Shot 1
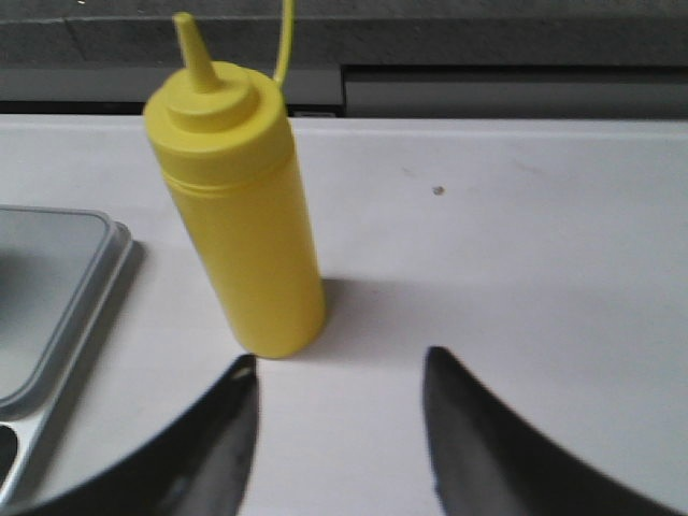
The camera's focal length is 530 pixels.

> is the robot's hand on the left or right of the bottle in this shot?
Right
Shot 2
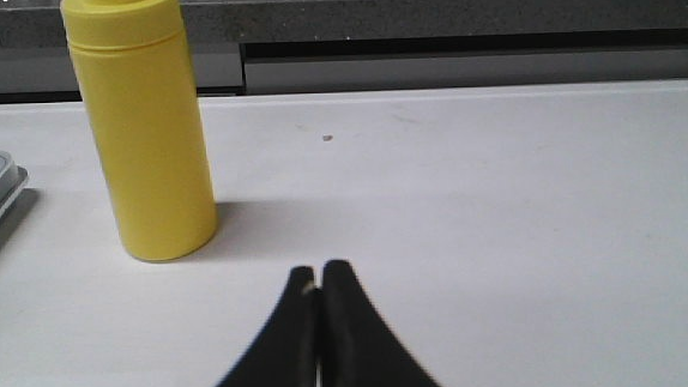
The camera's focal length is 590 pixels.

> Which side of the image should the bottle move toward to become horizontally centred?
Right
